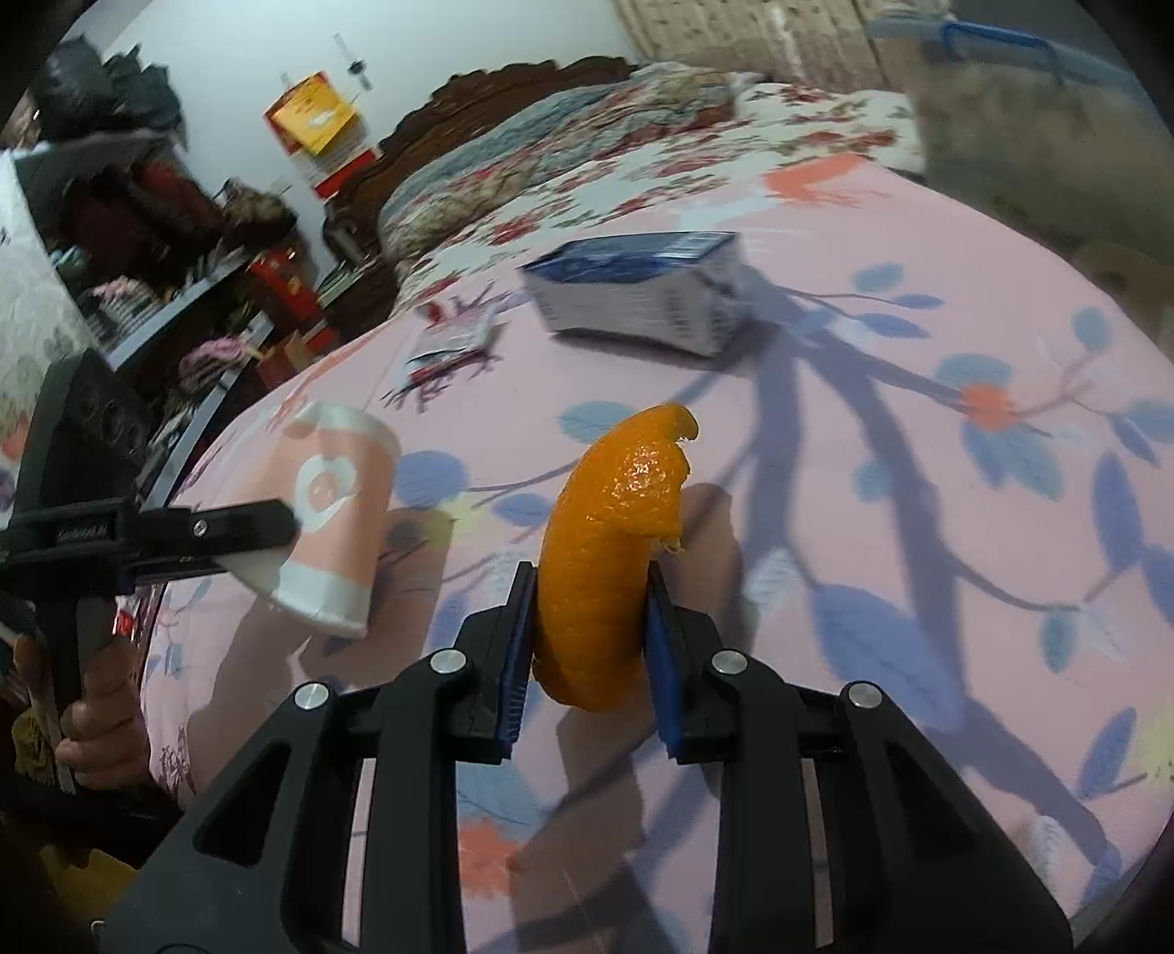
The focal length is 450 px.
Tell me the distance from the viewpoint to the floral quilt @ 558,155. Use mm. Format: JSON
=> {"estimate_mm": 1207}
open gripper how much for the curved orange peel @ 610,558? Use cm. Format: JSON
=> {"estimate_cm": 2.7}
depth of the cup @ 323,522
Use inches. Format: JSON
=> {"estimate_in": 5.9}
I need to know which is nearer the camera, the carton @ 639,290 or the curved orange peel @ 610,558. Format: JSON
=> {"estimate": "curved orange peel"}
